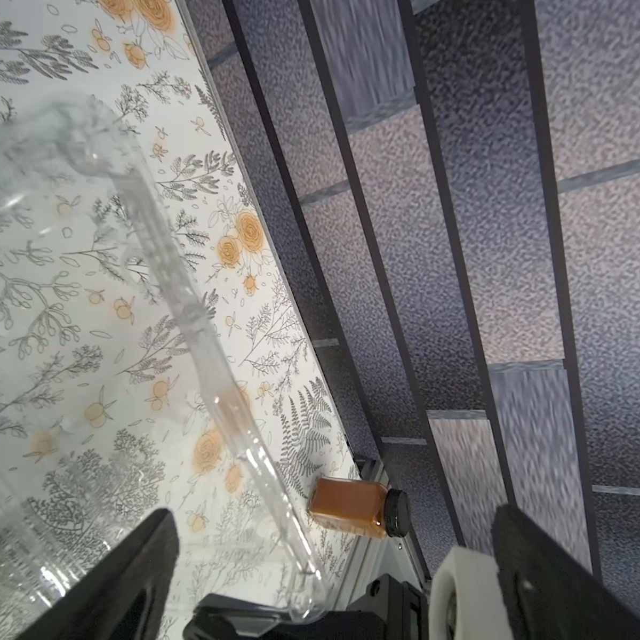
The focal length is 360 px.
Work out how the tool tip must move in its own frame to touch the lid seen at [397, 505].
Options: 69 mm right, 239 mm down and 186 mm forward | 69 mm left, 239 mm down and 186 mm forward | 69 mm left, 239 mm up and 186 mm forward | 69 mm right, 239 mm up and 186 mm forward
69 mm right, 239 mm down and 186 mm forward
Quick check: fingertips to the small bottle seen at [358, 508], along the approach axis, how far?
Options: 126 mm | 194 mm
194 mm
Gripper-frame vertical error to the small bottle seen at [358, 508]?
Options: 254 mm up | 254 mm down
254 mm down
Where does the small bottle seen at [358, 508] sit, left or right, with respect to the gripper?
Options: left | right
right
